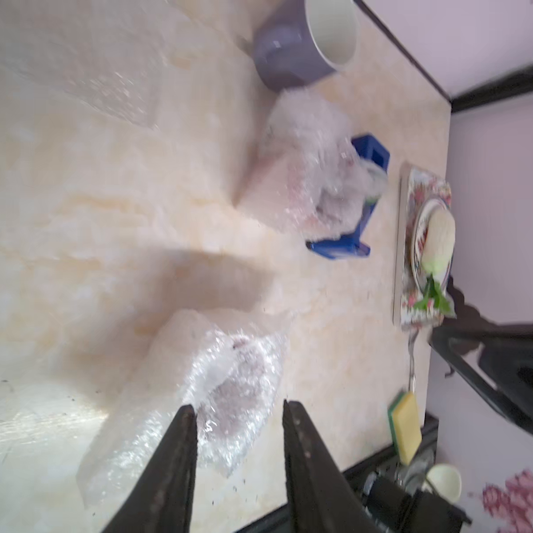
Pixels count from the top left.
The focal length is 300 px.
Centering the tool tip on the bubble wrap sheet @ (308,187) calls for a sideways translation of 68 mm to the right.
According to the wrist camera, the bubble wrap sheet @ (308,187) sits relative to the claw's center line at 20 mm up.
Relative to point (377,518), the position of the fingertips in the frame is higher.
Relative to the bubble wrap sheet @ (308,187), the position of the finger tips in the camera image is lower.
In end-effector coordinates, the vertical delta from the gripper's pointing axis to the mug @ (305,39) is 135 mm up.
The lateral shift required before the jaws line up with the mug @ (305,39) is 68 mm to the right.
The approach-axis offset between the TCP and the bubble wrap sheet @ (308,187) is 207 mm.
